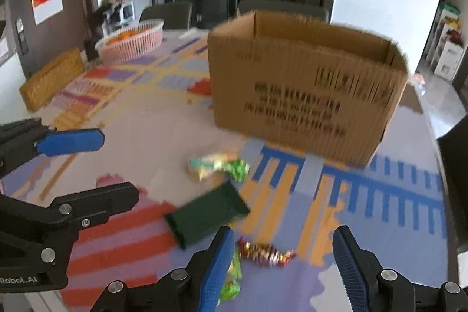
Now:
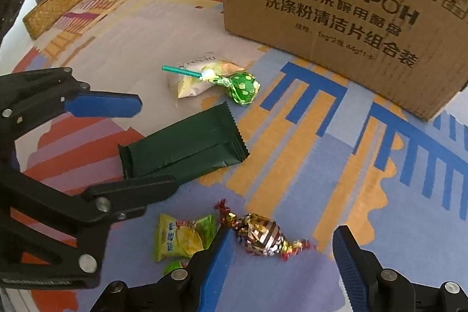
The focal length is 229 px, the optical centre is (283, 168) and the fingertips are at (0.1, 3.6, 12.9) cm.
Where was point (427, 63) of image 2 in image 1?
[352, 132]
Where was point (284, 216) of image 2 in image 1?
[277, 243]
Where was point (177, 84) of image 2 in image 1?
[196, 171]
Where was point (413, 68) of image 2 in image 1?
[345, 137]
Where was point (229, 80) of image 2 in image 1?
[230, 167]
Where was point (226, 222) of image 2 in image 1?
[244, 250]
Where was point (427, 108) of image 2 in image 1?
[361, 160]
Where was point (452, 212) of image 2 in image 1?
[391, 223]
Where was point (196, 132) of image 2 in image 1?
[214, 201]
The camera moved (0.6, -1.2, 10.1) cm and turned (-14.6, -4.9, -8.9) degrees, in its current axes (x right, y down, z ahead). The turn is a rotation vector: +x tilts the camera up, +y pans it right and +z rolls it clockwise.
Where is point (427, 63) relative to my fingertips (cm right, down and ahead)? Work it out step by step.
Same point in image 1: (352, 132)
Lens distortion: too large to triangulate
Depth by eye ≈ 13.3 cm
Right of the camera ≈ 10.7 cm
Down from the camera ≈ -7.9 cm
Offset = (right, down, depth) - fingertips = (10.7, -7.9, 13.3) - (0.1, 3.6, 12.9) = (10.6, -11.5, 0.4) cm
Is that point where the fingertips would close? no
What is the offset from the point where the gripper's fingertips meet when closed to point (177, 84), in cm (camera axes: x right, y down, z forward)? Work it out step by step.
Same point in image 1: (196, 171)
Lens distortion: too large to triangulate
Depth by eye ≈ 14.8 cm
Right of the camera ≈ -7.9 cm
Down from the camera ≈ -6.3 cm
Offset = (right, down, depth) - fingertips = (-7.9, -6.3, 14.8) - (0.1, 3.6, 12.9) = (-8.0, -9.9, 1.9) cm
Is that point where the fingertips would close? no
